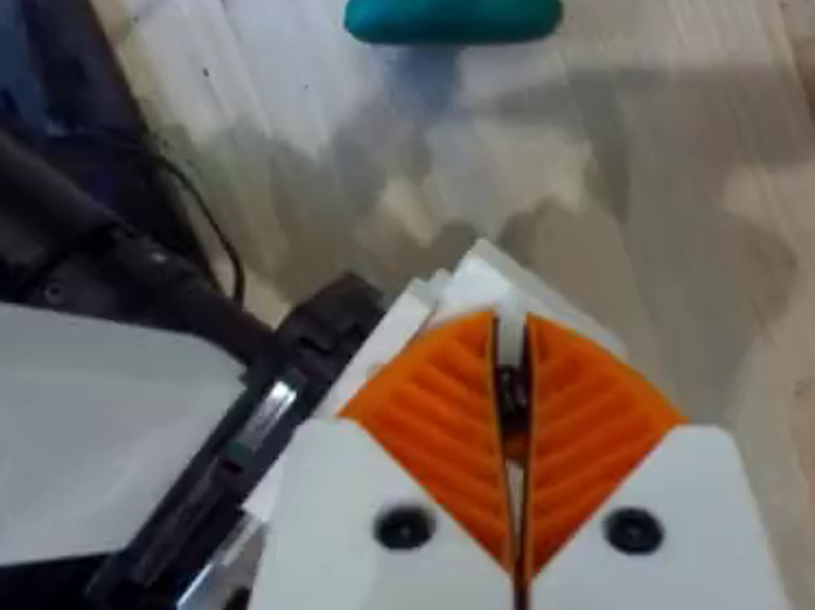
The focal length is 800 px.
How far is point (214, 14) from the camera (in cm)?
36.7
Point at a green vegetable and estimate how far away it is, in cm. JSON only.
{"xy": [456, 3], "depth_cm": 32.4}
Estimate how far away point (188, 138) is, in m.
0.383
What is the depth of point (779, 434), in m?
0.379
